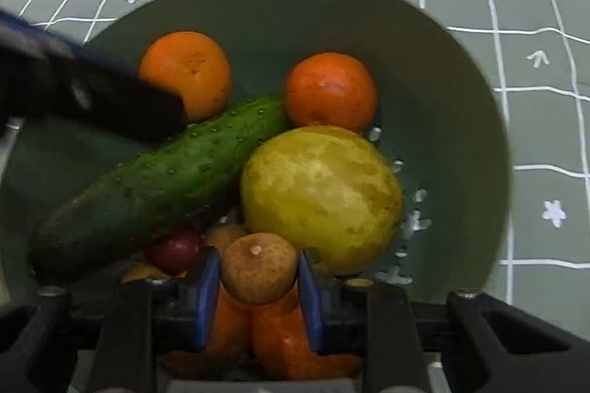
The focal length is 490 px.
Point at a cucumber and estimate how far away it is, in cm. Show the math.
Pixel: (163, 186)
Endpoints: (141, 153), (180, 226)
Size in the image = √((180 - 141)² + (226 - 153)²) = 83 px
Real size ≈ 3.5 cm
Distance = focal length · real size / size in the image = 490 · 3.5 / 83 = 20.7 cm
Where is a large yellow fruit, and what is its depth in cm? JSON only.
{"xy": [319, 195], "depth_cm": 18.0}
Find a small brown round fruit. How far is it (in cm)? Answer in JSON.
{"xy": [257, 268], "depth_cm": 14.2}
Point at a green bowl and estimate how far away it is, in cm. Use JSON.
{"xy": [464, 119], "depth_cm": 18.1}
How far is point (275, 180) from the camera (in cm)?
18.9
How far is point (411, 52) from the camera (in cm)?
20.5
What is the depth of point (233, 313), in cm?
18.4
